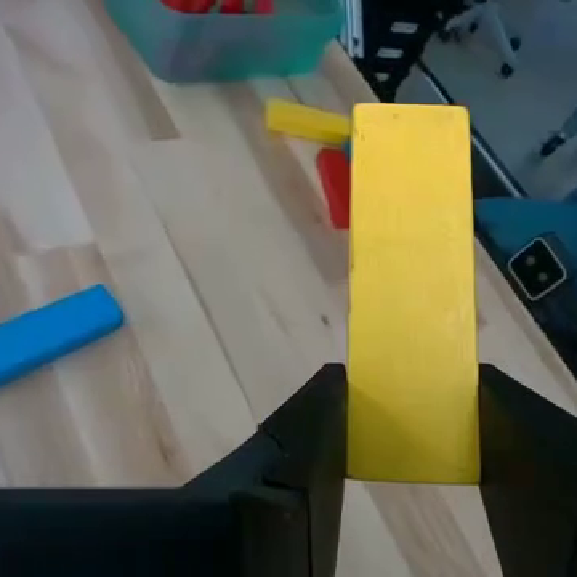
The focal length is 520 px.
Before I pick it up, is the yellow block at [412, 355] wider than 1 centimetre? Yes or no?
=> yes
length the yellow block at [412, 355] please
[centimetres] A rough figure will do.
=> 8 centimetres
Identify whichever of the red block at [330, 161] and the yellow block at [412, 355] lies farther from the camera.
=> the red block
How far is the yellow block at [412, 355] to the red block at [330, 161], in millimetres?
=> 362 millimetres
